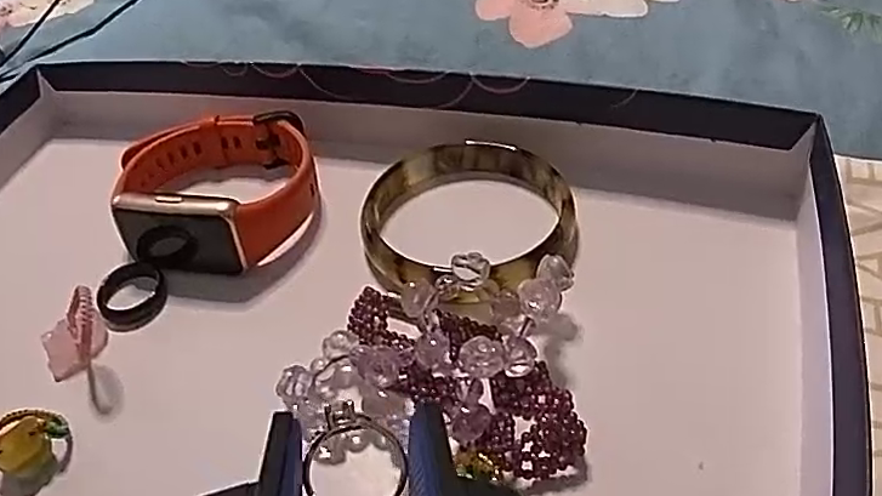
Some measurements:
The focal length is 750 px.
Would the orange watch survive a crop that discards the left half of the image?
A: yes
B: no
B
To blur out the orange watch for privacy, which half of the image should I blur, left or right?
A: left
B: right
A
Scanning the photo bottom row first and moving up, which gets encountered later, the pink charm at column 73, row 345 or the orange watch?
A: the orange watch
B: the pink charm
A
Hooking the tray at column 712, row 361 and towing it rightward across the picture would take it which way, toward the centre or away from the centre?
A: away from the centre
B: toward the centre
A
Working up from the photo's lower edge, would the orange watch be met later than the pink charm?
A: no
B: yes
B
